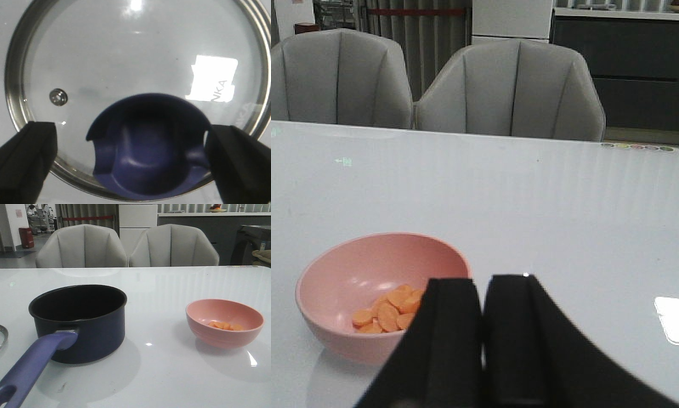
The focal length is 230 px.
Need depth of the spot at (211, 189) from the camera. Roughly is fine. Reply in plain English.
From the look of it, the spot at (211, 189) is 8 inches from the camera.
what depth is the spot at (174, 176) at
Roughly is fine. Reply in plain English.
The range from the camera to the spot at (174, 176) is 5 inches.
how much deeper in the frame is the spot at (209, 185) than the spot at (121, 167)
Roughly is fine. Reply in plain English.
The depth gap between the spot at (121, 167) and the farther spot at (209, 185) is 3 inches.
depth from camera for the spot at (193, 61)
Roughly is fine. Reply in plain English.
The spot at (193, 61) sits 6 inches from the camera.
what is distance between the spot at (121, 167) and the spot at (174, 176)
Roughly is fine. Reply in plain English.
The distance from the spot at (121, 167) to the spot at (174, 176) is 1 inch.
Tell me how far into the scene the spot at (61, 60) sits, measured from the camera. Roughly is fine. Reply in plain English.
The estimated depth of the spot at (61, 60) from the camera is 6 inches.
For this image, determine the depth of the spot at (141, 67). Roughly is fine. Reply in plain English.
From the look of it, the spot at (141, 67) is 6 inches from the camera.
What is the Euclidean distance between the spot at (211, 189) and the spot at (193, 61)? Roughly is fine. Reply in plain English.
The distance of the spot at (211, 189) from the spot at (193, 61) is about 5 inches.
